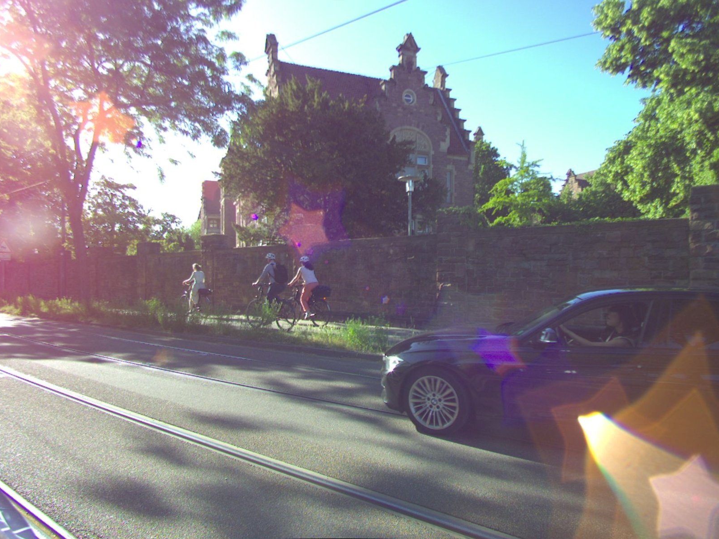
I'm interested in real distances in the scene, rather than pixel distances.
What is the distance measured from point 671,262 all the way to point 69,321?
55.2 feet

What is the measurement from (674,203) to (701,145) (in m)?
2.74

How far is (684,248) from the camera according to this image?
8066 millimetres

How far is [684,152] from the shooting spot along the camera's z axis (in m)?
14.3

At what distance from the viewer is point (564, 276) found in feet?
30.1

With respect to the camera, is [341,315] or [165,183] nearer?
[341,315]

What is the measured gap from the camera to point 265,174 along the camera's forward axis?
737 inches

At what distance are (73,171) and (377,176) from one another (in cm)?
1038

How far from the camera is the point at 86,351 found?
369 inches

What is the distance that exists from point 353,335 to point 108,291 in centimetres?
1701

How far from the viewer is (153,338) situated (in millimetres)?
11263

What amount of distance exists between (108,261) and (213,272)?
27.4 ft

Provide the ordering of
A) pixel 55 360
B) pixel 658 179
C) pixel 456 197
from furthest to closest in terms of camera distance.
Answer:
pixel 456 197 → pixel 658 179 → pixel 55 360

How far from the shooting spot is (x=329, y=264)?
42.1 feet

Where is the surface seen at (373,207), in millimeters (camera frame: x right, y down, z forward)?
(578, -2470, 18488)

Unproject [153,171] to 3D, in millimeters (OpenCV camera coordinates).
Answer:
(-9102, -4205, 19359)

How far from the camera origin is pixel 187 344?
10.2 meters

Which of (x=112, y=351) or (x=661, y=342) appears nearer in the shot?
(x=661, y=342)

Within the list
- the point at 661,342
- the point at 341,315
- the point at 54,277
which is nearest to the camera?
the point at 661,342

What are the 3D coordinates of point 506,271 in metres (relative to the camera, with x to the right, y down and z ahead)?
(3.18, 0.05, 9.86)

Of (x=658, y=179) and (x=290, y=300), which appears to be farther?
(x=658, y=179)

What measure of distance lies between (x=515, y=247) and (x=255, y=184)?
12.1m

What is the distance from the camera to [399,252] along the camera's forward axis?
11.4m
